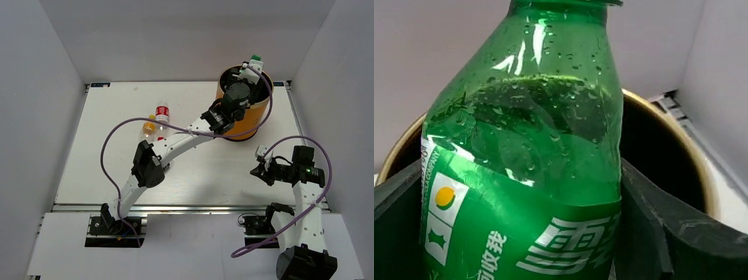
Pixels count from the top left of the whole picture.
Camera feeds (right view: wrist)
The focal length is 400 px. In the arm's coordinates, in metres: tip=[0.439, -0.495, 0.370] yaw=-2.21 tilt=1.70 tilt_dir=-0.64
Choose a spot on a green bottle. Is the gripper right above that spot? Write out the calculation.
Green bottle: at (527, 168)
Going straight down, the gripper lands at: (523, 165)
Offset right in the image ≈ 0.002 m
Offset up in the image ≈ -0.036 m
Image right, in the arm's axes = (cos(yaw), sin(yaw)) = (cos(-2.21), sin(-2.21)) = (-0.597, -0.803)
Image up, in the arm's axes = (-sin(yaw), cos(yaw)) = (0.803, -0.597)
Move = offset right × image right + offset up × image up = 0.002 × (-0.597, -0.803) + (-0.036) × (0.803, -0.597) = (-0.030, 0.020) m
New position = tip + move = (0.439, -0.495) + (-0.030, 0.020) = (0.409, -0.475) m
Length of the move = √((-0.030)² + 0.020²) = 0.036 m
Lined up (within 0.02 m)? 0.036 ≥ 0.02, so no
